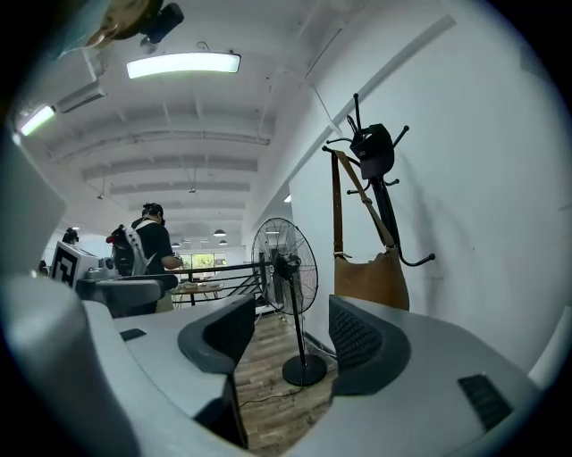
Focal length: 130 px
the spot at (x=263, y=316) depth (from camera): 258.6 centimeters
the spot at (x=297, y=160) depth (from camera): 153.2 centimeters
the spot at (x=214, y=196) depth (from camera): 408.8 centimeters
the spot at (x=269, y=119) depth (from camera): 206.3 centimeters
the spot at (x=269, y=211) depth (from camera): 305.5 centimeters
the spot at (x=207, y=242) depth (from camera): 489.1 centimeters
